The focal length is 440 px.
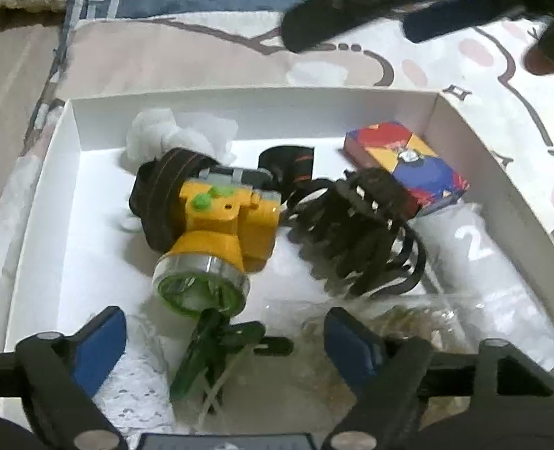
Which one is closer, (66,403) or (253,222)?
(66,403)

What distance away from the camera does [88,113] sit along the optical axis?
30.7cm

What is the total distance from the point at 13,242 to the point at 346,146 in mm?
261

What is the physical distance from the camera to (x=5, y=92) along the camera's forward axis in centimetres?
39.9

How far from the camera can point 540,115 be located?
1.369ft

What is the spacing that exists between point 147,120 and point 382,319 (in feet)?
0.704

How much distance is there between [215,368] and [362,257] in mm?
104

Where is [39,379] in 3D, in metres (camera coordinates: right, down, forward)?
(-0.047, 0.032, 0.074)

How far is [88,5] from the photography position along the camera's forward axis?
1.543 feet

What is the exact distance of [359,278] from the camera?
25.3 centimetres

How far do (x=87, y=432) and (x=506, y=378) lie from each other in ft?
0.283

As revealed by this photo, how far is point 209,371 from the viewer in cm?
20.8

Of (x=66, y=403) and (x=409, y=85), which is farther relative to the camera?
(x=409, y=85)

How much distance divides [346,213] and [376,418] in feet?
0.631

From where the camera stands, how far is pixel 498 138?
0.393 metres

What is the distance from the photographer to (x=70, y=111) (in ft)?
0.966

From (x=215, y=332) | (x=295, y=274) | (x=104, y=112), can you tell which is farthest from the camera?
(x=104, y=112)

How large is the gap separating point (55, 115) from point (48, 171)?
0.284 ft

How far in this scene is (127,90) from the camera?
14.79 inches

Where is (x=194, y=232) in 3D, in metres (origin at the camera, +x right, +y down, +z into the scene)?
(-0.043, 0.004, 0.228)

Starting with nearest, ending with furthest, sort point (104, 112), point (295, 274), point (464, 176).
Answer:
point (295, 274)
point (104, 112)
point (464, 176)

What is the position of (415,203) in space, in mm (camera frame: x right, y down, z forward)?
(90, -13, 272)

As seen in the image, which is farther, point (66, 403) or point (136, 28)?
point (136, 28)
